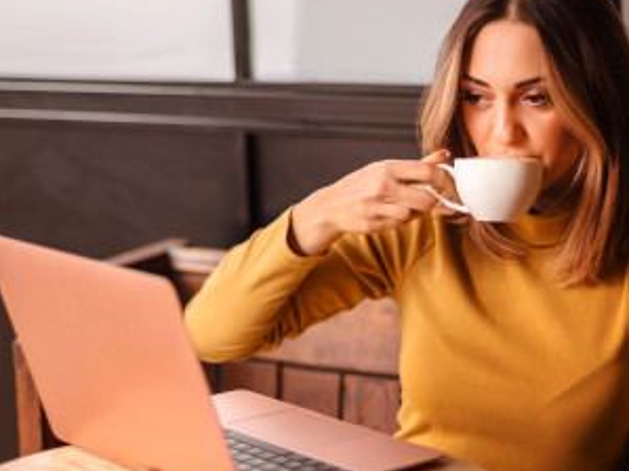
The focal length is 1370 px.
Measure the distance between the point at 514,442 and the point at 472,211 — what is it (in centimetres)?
32

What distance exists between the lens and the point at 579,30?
1.61 metres

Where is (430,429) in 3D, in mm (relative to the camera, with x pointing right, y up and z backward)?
(142, -239, -1709)

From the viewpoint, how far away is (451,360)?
168 cm

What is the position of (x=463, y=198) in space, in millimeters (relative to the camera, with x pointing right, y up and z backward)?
(164, 41, -1515)

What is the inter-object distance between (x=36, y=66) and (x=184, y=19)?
0.33 meters

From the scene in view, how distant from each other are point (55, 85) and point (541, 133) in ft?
3.55

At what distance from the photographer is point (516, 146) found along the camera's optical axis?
161 cm

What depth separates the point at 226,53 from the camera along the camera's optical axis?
2.27m

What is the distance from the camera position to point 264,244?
1657 mm

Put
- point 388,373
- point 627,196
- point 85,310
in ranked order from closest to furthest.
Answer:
point 85,310 → point 627,196 → point 388,373

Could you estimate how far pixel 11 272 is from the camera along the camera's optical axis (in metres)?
1.40

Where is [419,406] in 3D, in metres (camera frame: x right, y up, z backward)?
(0.13, -0.21, -1.71)

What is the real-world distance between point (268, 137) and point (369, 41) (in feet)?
0.79

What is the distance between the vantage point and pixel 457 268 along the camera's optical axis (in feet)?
5.55

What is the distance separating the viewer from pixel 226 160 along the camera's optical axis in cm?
230

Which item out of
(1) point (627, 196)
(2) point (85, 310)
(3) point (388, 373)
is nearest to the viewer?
(2) point (85, 310)

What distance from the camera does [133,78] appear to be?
7.73ft

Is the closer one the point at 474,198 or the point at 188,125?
the point at 474,198

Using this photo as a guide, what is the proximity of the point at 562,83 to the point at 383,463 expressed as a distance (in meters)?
0.50

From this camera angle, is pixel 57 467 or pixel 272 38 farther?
pixel 272 38

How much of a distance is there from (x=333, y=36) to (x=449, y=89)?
0.55 metres

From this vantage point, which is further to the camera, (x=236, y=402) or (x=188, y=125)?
(x=188, y=125)
